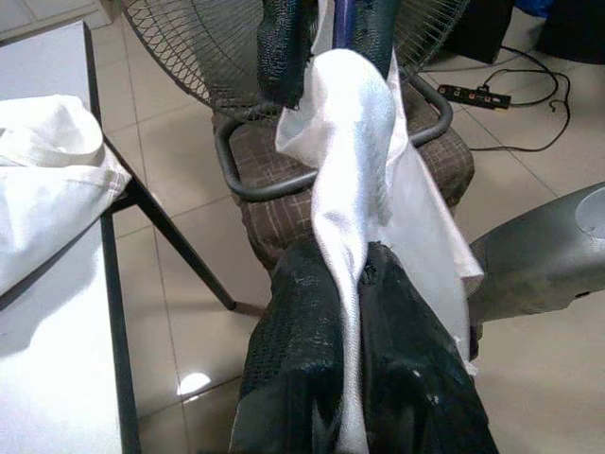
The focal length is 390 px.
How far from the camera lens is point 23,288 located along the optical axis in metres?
0.252

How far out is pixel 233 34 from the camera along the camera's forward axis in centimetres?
48.4

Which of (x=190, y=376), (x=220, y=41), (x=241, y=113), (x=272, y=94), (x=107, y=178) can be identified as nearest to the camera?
(x=272, y=94)

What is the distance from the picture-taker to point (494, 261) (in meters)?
0.398

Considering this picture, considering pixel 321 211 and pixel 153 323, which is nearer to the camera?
pixel 321 211

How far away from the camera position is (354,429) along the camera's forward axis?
64mm

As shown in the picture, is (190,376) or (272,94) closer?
(272,94)

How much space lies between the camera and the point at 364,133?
0.083m

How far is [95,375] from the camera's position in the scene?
0.214m

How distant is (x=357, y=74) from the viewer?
9.5cm

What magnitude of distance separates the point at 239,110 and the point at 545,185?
949 millimetres

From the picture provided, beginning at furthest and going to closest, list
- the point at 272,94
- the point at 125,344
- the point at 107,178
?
the point at 107,178 > the point at 125,344 > the point at 272,94

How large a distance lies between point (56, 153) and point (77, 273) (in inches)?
3.57

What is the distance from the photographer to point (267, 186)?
0.652 m

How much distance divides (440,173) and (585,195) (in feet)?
1.071

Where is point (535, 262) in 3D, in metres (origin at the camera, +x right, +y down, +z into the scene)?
(0.221, 0.027, 0.359)

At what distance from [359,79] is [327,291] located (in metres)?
0.056

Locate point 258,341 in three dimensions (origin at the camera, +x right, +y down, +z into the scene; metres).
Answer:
(-0.008, 0.018, 0.063)

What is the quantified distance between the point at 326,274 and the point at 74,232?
25.0cm

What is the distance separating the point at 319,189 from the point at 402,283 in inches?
0.99

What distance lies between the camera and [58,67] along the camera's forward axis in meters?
0.417

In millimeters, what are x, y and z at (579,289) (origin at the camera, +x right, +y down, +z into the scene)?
(254, 51, 345)

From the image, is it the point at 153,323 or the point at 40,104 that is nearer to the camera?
the point at 40,104
